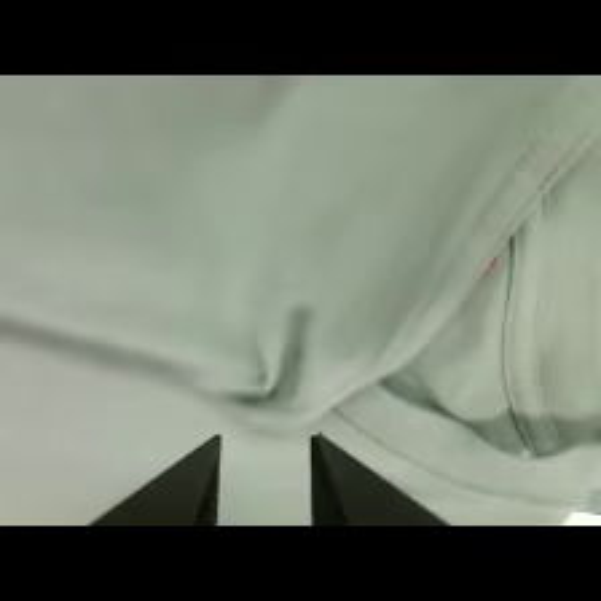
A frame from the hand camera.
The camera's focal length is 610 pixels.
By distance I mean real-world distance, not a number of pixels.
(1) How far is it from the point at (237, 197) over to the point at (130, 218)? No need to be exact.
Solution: Approximately 4 centimetres.
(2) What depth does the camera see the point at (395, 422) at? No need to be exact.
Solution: Approximately 24 centimetres.
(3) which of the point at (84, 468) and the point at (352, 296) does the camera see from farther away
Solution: The point at (84, 468).
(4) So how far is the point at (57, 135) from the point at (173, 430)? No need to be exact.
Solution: Approximately 12 centimetres.
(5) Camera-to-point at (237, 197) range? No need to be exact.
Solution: Approximately 21 centimetres.
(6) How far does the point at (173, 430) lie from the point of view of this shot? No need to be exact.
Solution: Approximately 26 centimetres.
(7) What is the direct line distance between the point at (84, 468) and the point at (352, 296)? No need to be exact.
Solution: Approximately 15 centimetres.
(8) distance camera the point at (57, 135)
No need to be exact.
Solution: Approximately 22 centimetres.
